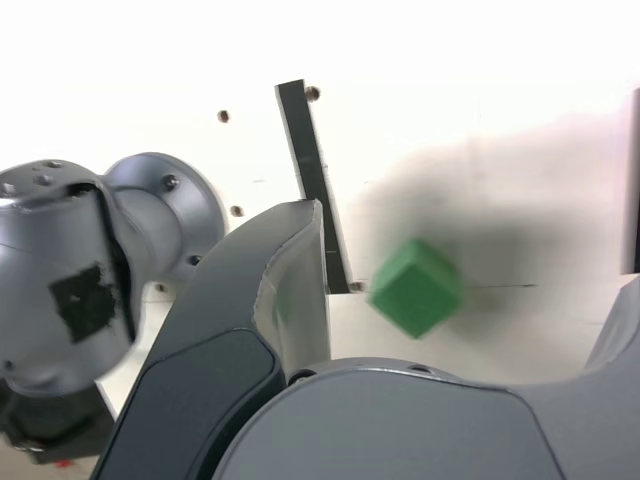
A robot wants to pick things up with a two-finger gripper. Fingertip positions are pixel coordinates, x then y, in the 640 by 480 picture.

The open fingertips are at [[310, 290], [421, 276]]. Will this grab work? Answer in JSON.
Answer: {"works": false, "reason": "finger_hits_object"}

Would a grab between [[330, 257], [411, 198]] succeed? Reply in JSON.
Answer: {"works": false, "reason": "misses"}

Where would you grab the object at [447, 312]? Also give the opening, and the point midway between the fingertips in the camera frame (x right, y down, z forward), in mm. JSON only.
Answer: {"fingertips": [[366, 306], [472, 245]], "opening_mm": 83, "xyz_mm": [65, 25, 257]}

